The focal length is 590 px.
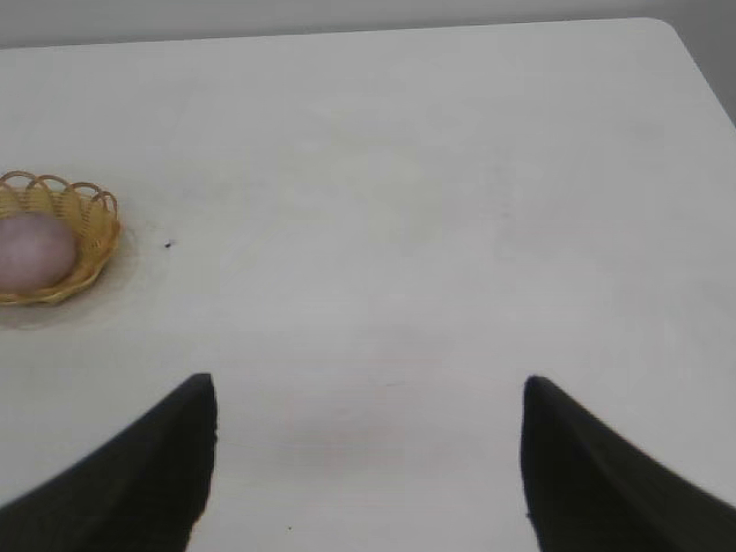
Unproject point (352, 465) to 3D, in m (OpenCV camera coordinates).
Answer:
(-0.008, 0.098, 0.310)

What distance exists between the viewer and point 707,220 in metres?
0.40

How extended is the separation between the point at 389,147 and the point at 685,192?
0.22 m

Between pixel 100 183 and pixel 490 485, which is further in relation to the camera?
pixel 100 183

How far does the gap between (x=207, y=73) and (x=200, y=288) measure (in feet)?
0.86

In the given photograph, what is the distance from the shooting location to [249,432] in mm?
325

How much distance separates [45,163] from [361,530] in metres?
0.39

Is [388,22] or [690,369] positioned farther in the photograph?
[388,22]

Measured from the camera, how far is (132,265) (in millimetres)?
408

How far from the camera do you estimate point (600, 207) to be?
16.32 inches

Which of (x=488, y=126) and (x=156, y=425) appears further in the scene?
(x=488, y=126)

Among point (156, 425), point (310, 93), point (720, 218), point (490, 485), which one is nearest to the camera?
point (156, 425)

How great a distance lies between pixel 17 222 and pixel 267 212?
0.16m

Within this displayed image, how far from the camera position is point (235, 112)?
51.5 cm

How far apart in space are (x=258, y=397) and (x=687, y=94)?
1.382ft

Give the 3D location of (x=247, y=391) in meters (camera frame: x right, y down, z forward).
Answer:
(-0.069, 0.066, 0.341)

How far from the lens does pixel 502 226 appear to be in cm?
40.9

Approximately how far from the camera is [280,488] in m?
0.30

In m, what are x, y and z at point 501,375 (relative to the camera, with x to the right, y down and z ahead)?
(0.076, 0.056, 0.337)

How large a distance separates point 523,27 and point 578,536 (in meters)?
0.57

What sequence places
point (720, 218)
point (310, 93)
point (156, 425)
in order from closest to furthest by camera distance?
point (156, 425), point (720, 218), point (310, 93)

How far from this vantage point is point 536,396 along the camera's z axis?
11.3 cm

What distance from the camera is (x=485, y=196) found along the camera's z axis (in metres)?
0.43
